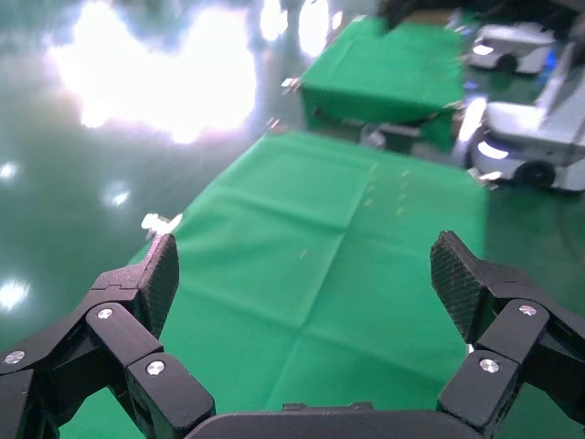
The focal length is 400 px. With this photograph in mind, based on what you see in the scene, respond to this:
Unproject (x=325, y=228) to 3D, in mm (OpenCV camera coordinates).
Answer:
(64, 17, 778)

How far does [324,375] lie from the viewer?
1.811 ft

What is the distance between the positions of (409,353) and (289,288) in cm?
20.8

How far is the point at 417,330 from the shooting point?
61.8cm

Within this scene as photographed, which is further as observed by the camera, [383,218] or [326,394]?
[383,218]

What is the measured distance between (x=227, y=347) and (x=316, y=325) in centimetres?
14.0

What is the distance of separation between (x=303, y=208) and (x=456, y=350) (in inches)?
15.01

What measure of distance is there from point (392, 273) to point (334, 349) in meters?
0.189

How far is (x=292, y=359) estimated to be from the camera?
22.17 inches

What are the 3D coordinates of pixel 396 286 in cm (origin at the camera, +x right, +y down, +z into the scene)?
(17.5, 11.4, 68.0)

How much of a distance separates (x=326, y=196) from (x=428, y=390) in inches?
17.06

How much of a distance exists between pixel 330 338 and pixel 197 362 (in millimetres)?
196

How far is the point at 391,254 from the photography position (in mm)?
736

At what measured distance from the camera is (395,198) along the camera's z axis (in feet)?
2.840

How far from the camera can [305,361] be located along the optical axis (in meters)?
0.564

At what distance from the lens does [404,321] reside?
630mm

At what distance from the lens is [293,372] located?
54.9cm

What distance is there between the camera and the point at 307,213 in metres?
0.804

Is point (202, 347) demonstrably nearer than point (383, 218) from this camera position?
Yes

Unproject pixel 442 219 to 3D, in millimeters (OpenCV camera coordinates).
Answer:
(305, -1, 820)
